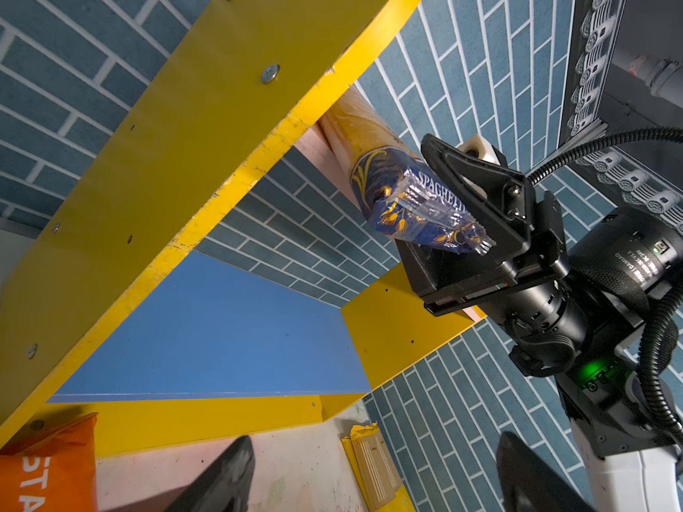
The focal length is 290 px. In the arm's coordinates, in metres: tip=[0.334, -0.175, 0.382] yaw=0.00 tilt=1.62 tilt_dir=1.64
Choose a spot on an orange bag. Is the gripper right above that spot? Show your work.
Orange bag: at (39, 475)
Spot straight below the gripper: below the picture
Offset right in the picture ~ -0.060 m
Offset up in the picture ~ 0.094 m
Picture right, in the arm's axes = (cos(yaw), sin(yaw)) = (cos(0.00), sin(0.00)) = (1.000, 0.000)
Picture up, in the arm's axes = (-sin(yaw), cos(yaw)) = (0.000, 1.000)
Move = offset right * picture right + offset up * picture up = -0.060 * (1.000, 0.000) + 0.094 * (0.000, 1.000) = (-0.060, 0.094) m
Target = tip + move = (0.334, -0.175) + (-0.060, 0.094) = (0.274, -0.081) m
Length of the move = sqrt((-0.060)**2 + 0.094**2) = 0.112 m
Lined up (within 0.02 m)? 0.112 >= 0.02, so no
